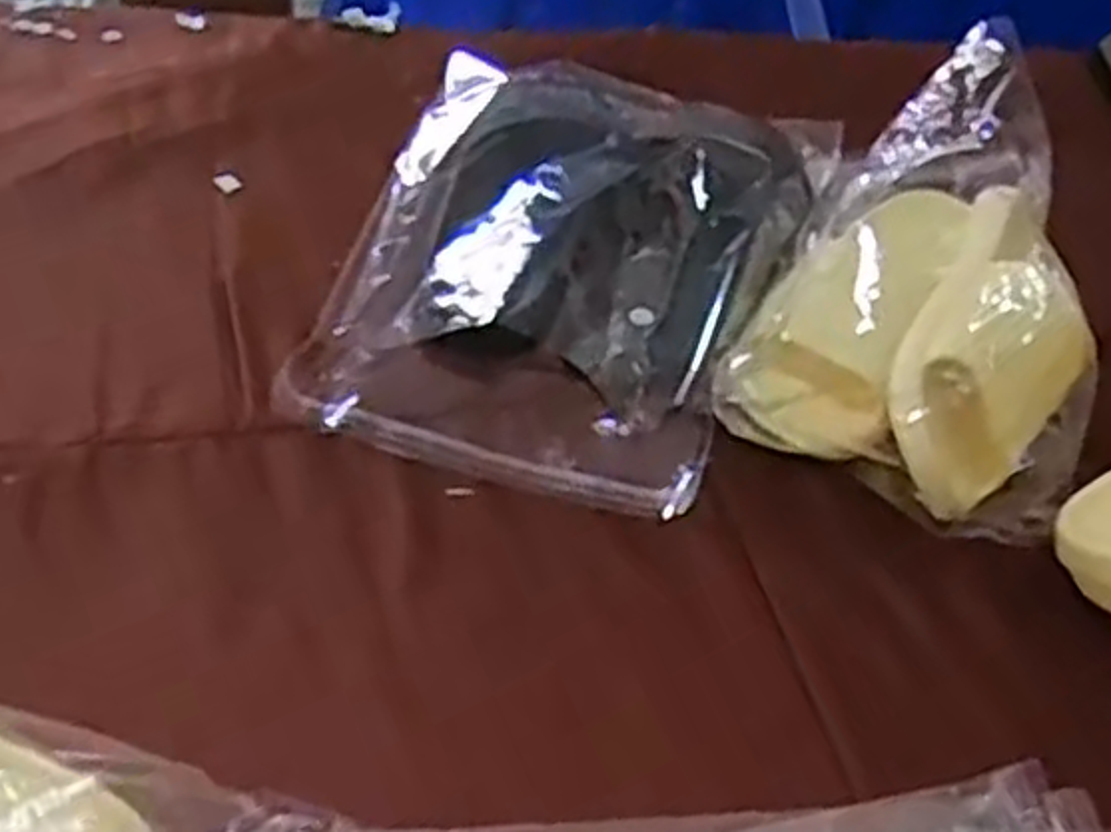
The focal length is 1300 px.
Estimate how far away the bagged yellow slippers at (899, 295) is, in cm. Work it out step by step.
Endpoints: (1007, 17), (794, 455)
True size ≈ 28.3 cm
Apparent size = √((1007 − 794)² + (455 − 17)²) = 487 px
Distance = focal length × true size ÷ apparent size = 1300 × 28.3 ÷ 487 = 75.5 cm
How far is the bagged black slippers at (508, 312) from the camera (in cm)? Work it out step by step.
Endpoints: (623, 78), (467, 475)
True size ≈ 26.6 cm
Apparent size = √((623 − 467)² + (475 − 78)²) = 427 px
Distance = focal length × true size ÷ apparent size = 1300 × 26.6 ÷ 427 = 81.0 cm
